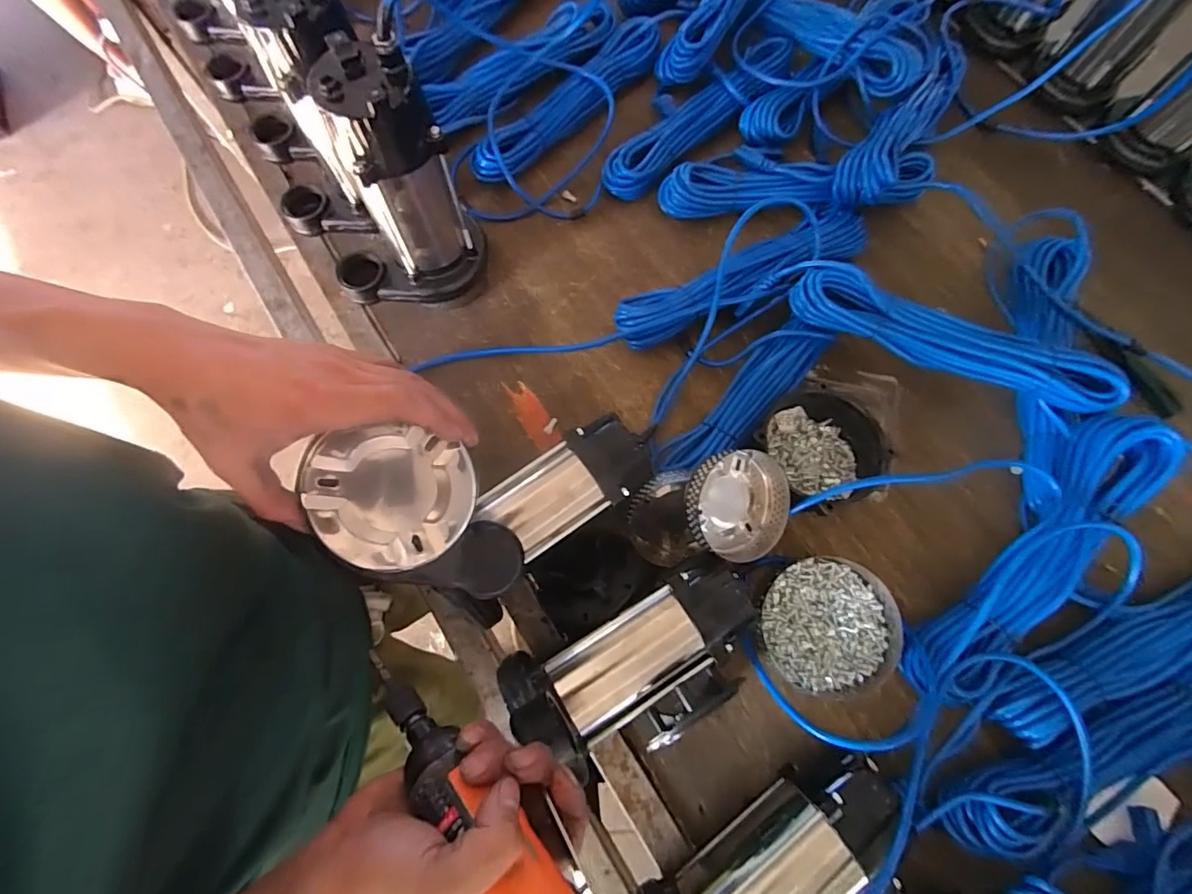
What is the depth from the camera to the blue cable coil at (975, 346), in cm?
54.8
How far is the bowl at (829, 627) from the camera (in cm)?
53.3
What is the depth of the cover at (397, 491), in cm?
33.9
